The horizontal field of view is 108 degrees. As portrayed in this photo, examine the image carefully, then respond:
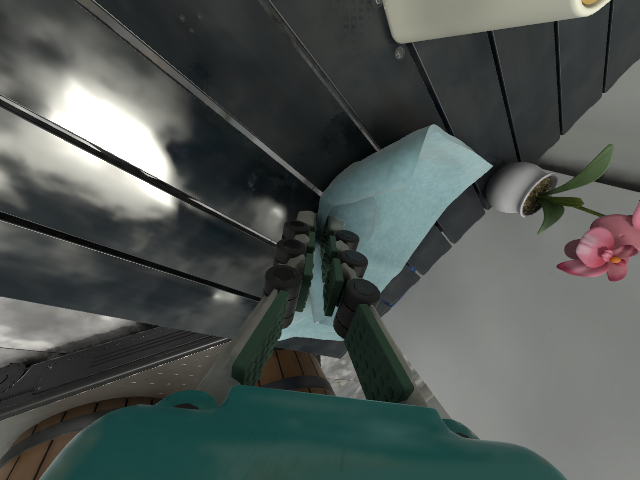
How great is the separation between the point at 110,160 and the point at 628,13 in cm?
44.3

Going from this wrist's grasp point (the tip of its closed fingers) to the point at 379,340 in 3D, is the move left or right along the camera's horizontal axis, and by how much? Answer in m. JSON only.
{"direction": "right", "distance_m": 0.020}

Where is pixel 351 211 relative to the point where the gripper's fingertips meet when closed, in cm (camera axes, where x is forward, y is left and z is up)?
(2.4, -2.5, 2.1)

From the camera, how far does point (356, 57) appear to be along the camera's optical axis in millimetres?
147

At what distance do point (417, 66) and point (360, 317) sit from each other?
18.6 centimetres

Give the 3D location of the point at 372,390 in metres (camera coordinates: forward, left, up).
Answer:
(0.076, -0.017, -0.049)

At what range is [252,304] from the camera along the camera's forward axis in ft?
0.725

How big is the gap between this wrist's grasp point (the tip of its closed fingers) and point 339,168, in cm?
6.7

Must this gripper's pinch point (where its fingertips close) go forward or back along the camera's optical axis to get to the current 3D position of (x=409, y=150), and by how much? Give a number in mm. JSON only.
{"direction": "back", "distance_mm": 24}

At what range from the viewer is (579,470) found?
364mm

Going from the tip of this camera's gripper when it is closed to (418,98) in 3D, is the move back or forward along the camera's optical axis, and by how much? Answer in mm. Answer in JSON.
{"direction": "forward", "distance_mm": 28}

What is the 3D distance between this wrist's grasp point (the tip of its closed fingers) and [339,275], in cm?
5.2

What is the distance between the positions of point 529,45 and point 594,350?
51.4cm

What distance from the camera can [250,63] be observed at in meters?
0.129

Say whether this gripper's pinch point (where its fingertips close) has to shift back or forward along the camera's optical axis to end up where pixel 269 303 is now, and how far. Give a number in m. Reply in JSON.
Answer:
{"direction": "back", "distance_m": 0.072}

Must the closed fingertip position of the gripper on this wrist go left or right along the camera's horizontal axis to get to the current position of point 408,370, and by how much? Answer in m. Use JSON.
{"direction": "right", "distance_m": 0.027}

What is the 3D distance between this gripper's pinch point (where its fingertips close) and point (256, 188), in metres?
0.060

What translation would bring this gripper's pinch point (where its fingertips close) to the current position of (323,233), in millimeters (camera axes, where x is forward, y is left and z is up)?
(10, -3, 4)

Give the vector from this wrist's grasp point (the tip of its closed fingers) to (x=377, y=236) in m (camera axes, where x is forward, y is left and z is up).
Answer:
(0.081, -0.058, 0.003)

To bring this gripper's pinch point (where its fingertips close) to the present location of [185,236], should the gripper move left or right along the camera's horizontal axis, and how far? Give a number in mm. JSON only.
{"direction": "left", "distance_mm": 94}
